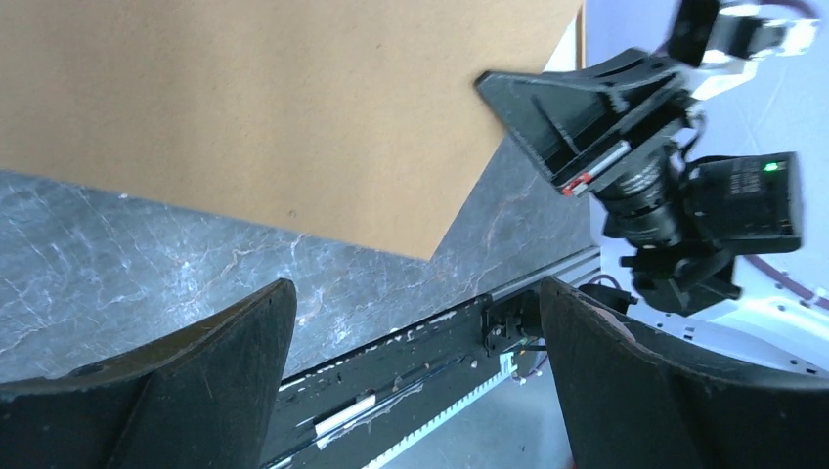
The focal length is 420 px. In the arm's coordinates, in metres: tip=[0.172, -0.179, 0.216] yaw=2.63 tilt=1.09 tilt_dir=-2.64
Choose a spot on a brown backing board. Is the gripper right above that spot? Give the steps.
Brown backing board: pixel (281, 112)
Going straight down, the gripper lands at: (203, 257)
Gap right in the image ~ 0.005 m
Gap up in the image ~ 0.082 m
Image right, in the arm's axes = (cos(yaw), sin(yaw)) = (cos(2.63), sin(2.63)) = (-0.872, 0.490)
Image up, in the arm's axes = (-sin(yaw), cos(yaw)) = (-0.490, -0.872)
Move = gap right * image right + gap up * image up = 0.005 * (-0.872, 0.490) + 0.082 * (-0.490, -0.872) = (-0.045, -0.069) m
Target = tip + move = (0.172, -0.179) + (-0.045, -0.069) = (0.127, -0.248) m
Length of the move = sqrt((-0.045)**2 + (-0.069)**2) = 0.082 m
Lined up (within 0.02 m)? 0.082 >= 0.02, so no
